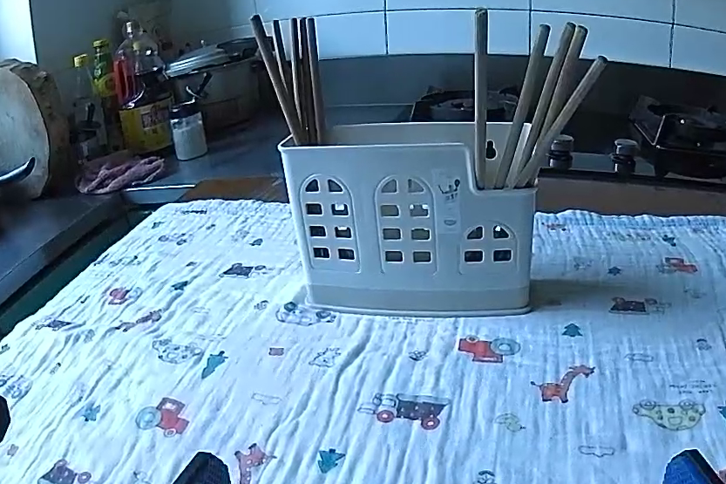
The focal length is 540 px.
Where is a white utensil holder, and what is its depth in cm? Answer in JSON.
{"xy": [393, 227], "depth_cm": 39.9}
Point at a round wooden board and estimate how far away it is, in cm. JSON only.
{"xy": [10, 116], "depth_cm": 70.2}
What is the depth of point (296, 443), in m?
0.319
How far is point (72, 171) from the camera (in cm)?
83.9
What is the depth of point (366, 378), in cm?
36.8
